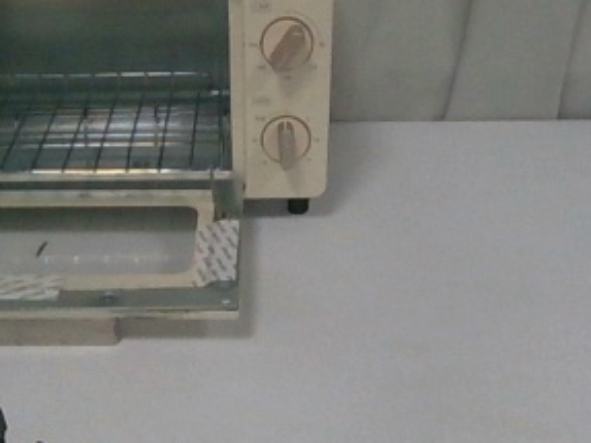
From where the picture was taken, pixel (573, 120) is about 0.852 metres away.
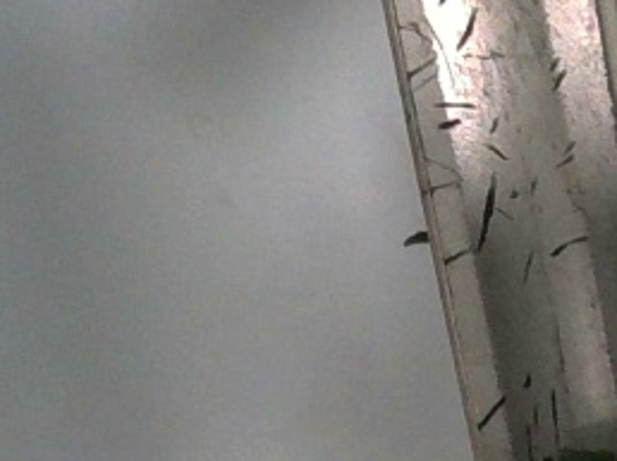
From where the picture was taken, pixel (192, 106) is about 0.251 metres away.
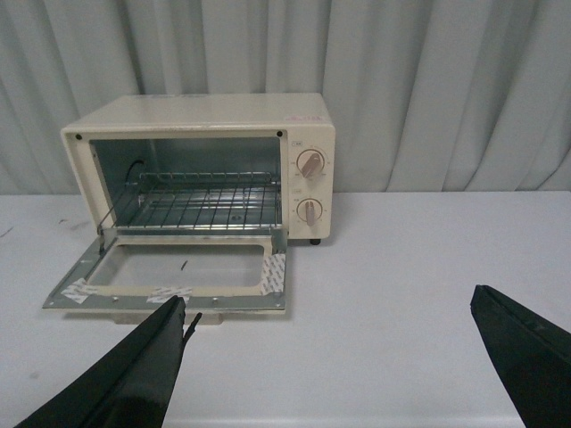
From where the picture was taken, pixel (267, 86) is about 0.592 metres away.
